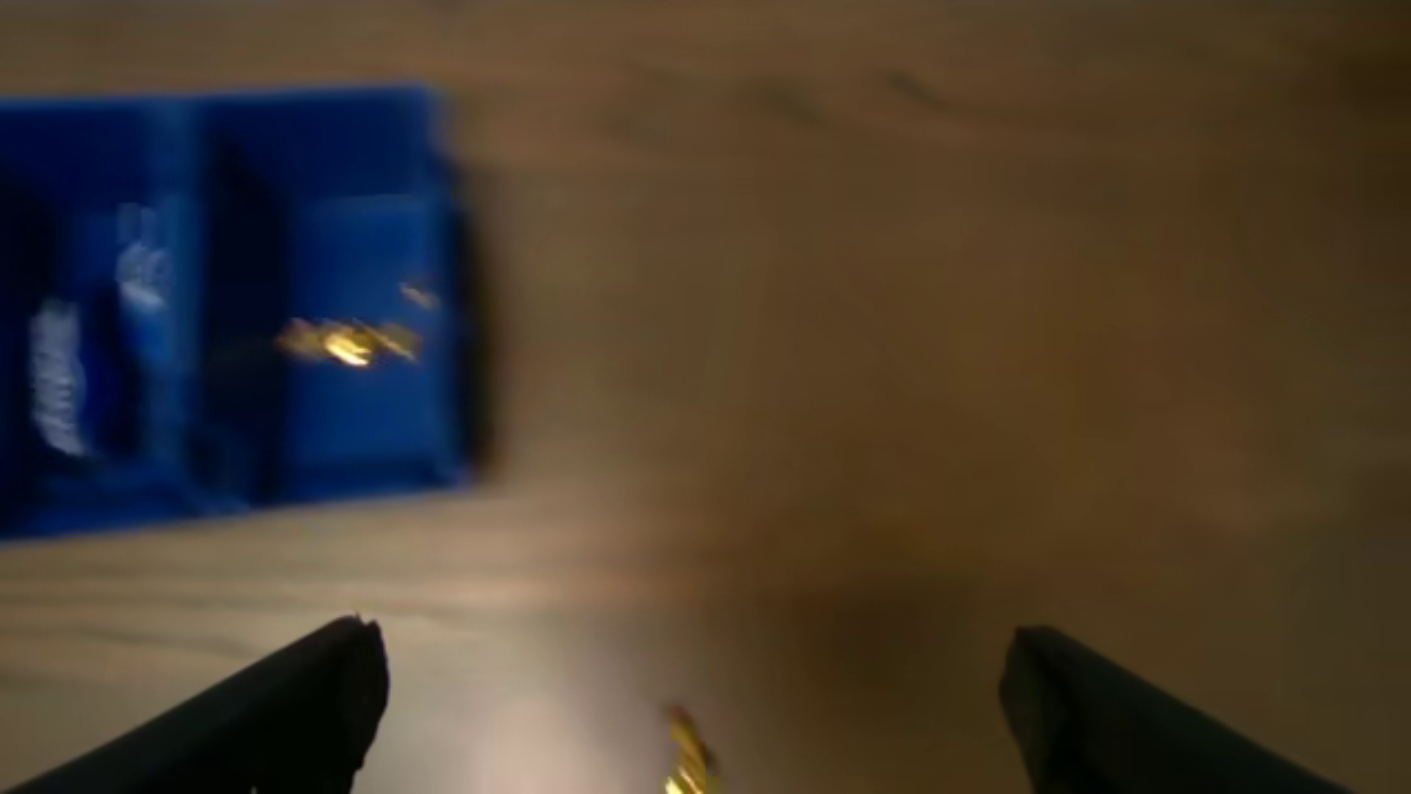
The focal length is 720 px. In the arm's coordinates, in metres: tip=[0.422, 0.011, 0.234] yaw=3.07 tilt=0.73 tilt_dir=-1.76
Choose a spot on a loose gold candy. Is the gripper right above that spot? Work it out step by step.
Loose gold candy: at (691, 764)
Going straight down, the gripper lands at: (648, 585)
Error right in the image ≈ 0.023 m
Error up in the image ≈ -0.077 m
Image right, in the arm's axes = (cos(yaw), sin(yaw)) = (cos(3.07), sin(3.07)) = (-0.997, 0.072)
Image up, in the arm's axes = (-sin(yaw), cos(yaw)) = (-0.072, -0.997)
Move = error right · image right + error up · image up = 0.023 · (-0.997, 0.072) + (-0.077) · (-0.072, -0.997) = (-0.017, 0.078) m
Goal = tip + move = (0.422, 0.011) + (-0.017, 0.078) = (0.405, 0.089) m
Distance to move = √((-0.017)² + 0.078²) = 0.080 m
Lined up (within 0.02 m)? 0.080 ≥ 0.02, so no
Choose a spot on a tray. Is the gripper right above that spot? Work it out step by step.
Tray: at (395, 420)
Going straight down, the gripper lands at: (648, 585)
Error right in the image ≈ -0.122 m
Error up in the image ≈ 0.072 m
Image right, in the arm's axes = (cos(yaw), sin(yaw)) = (cos(3.07), sin(3.07)) = (-0.997, 0.072)
Image up, in the arm's axes = (-sin(yaw), cos(yaw)) = (-0.072, -0.997)
Move = error right · image right + error up · image up = -0.122 · (-0.997, 0.072) + 0.072 · (-0.072, -0.997) = (0.116, -0.081) m
Goal = tip + move = (0.422, 0.011) + (0.116, -0.081) = (0.538, -0.070) m
Distance to move = √(0.116² + (-0.081)²) = 0.141 m
Lined up (within 0.02 m)? 0.141 ≥ 0.02, so no
